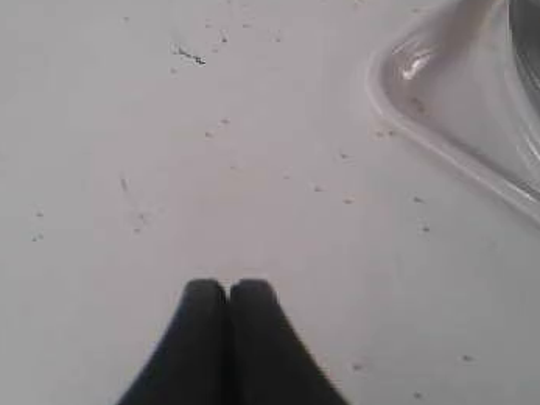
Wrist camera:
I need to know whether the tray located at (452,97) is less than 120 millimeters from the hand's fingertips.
No
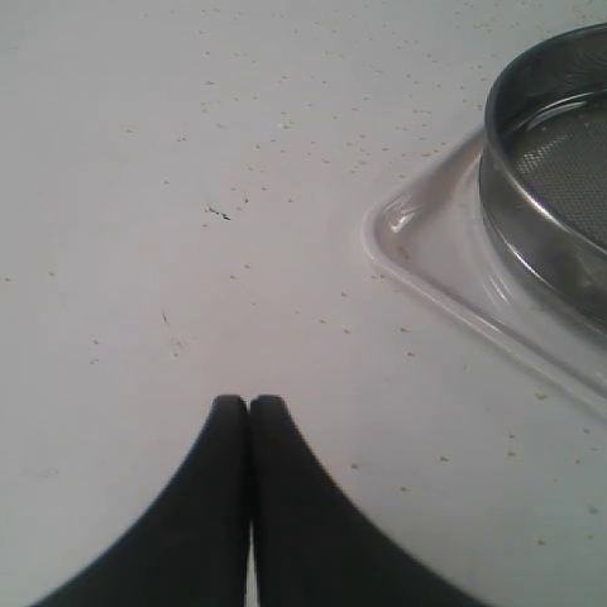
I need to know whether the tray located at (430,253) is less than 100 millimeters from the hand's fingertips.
No
